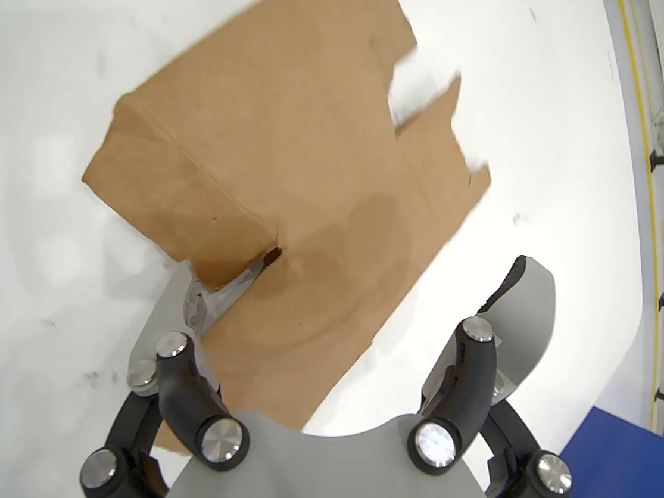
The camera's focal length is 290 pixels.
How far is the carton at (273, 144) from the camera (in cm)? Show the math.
True size ≈ 15.8 cm
Endpoints: (199, 41), (393, 310)
Apparent size = √((393 - 199)² + (310 - 41)²) = 332 px
Distance = focal length × true size / apparent size = 290 × 15.8 / 332 = 13.8 cm
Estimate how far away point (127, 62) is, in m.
0.105
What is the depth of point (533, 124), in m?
0.217
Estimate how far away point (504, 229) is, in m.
0.213
